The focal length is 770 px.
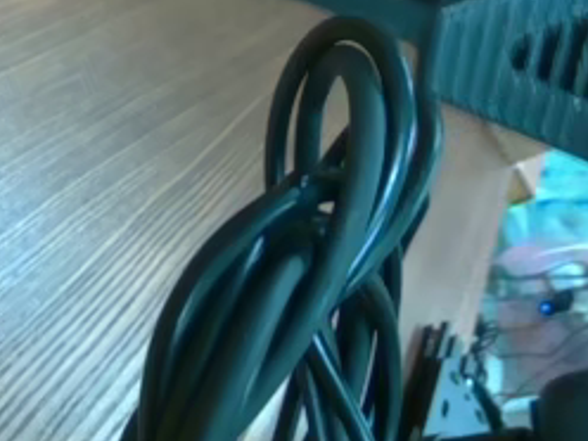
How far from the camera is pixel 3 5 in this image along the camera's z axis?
14.50 inches

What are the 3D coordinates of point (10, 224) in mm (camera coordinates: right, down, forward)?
(-126, 2, 327)

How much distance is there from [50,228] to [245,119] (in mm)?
200

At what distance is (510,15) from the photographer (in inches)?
5.20

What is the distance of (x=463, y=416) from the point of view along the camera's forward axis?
547 mm

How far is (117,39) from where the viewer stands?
0.434 meters

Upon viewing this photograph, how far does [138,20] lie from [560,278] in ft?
7.809

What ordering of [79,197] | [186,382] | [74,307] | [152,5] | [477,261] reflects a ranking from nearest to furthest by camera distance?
1. [186,382]
2. [74,307]
3. [79,197]
4. [152,5]
5. [477,261]

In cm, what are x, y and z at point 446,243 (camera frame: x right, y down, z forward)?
(13.0, 2.0, 71.0)

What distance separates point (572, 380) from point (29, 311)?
28.6 centimetres

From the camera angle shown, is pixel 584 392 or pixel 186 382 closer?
pixel 186 382

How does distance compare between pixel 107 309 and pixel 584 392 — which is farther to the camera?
pixel 584 392

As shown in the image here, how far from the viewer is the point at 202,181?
45.4 centimetres

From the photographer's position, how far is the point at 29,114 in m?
0.358

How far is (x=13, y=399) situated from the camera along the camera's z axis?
298 mm

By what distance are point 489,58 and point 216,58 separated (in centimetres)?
39.6

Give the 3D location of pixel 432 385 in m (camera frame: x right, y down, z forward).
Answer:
(0.091, 0.112, 0.545)

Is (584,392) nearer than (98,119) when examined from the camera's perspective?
No

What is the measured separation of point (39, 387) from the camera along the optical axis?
12.21 inches

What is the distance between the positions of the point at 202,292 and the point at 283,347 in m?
0.011

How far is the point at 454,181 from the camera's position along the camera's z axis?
2.568ft

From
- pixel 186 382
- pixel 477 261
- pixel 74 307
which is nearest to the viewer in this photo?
pixel 186 382

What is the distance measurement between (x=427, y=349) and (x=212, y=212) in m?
0.227
